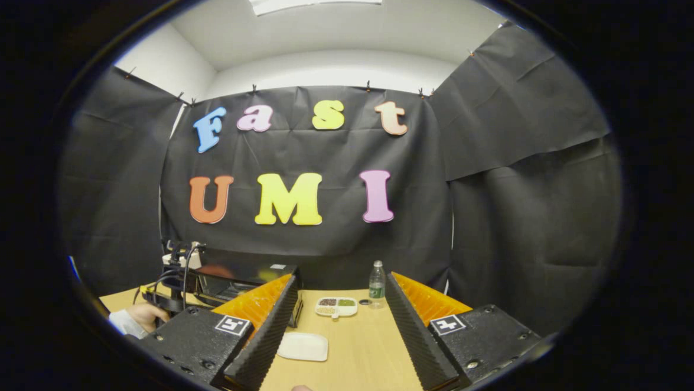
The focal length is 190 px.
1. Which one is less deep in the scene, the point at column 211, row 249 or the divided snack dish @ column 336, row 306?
divided snack dish @ column 336, row 306
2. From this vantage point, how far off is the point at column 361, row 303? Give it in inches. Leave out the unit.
25.4
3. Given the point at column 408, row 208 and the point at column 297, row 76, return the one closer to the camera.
point at column 408, row 208
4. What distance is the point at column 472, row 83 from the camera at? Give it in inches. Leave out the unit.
25.9
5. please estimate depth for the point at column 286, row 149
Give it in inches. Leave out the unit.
39.4
